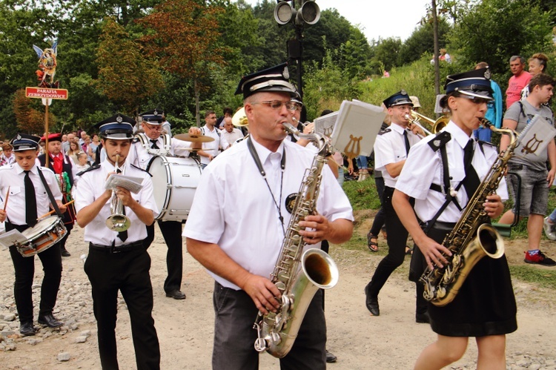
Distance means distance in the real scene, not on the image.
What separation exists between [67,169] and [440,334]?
9128 millimetres

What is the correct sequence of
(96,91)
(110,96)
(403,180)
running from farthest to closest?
(96,91), (110,96), (403,180)

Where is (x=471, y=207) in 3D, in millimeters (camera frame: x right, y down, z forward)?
(1260, 150, 3561)

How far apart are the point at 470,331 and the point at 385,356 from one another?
1844 mm

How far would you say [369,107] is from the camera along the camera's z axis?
2949 millimetres

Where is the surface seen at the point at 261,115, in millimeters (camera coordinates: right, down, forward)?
(-94, -394, 3084)

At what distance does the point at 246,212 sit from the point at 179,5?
676 inches

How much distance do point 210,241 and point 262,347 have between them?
2.09 feet

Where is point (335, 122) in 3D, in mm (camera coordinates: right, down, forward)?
(330, -358, 3137)

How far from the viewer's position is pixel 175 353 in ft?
18.3

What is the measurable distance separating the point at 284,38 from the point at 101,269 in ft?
167

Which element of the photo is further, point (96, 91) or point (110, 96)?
point (96, 91)

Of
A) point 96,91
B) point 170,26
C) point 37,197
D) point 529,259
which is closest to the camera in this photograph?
point 37,197

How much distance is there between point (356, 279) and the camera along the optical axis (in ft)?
25.7

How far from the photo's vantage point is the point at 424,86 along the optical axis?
15.7m

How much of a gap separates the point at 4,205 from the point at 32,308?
1264mm

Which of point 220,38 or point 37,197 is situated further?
point 220,38

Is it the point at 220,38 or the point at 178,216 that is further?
the point at 220,38

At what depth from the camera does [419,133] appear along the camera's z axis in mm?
6293

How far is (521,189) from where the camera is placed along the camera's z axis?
24.3 ft

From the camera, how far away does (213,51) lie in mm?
21281

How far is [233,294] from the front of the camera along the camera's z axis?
3.06m

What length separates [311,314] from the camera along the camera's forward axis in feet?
10.4
